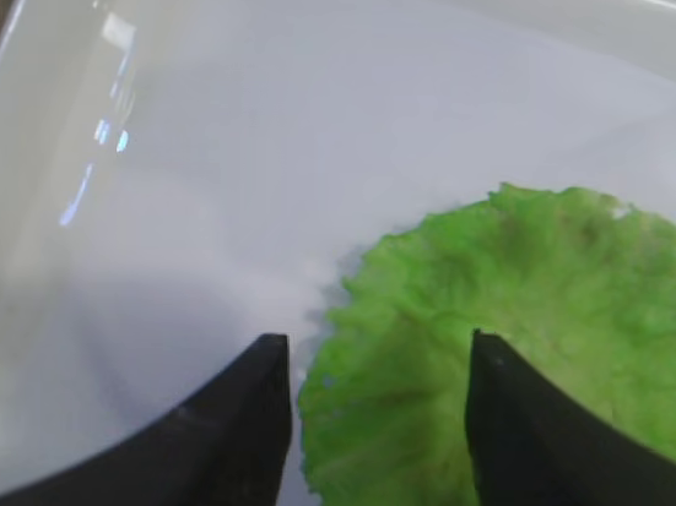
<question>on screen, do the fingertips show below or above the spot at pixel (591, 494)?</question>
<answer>The fingertips appear above the spot at pixel (591, 494) in the picture.</answer>
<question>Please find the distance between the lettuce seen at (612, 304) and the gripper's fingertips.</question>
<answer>About 6.5 centimetres from the lettuce seen at (612, 304).</answer>
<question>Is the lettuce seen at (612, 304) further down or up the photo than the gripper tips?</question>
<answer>The lettuce seen at (612, 304) is further up in the photo.</answer>
